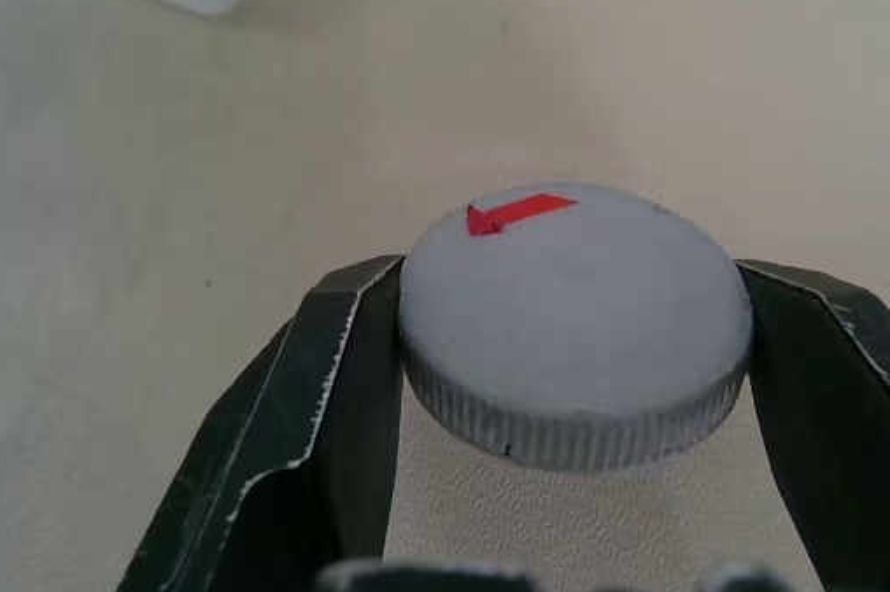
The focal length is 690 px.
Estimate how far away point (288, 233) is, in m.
0.128
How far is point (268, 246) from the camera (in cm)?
12.7
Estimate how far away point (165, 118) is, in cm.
13.7
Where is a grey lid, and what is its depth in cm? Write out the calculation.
Pixel: (579, 338)
Endpoints: (402, 326), (750, 326)
Size in pixels = 750 - 402 = 348 px
Actual size: about 4.3 cm
Distance = focal length * actual size / size in pixels = 690 * 4.3 / 348 = 8.5 cm
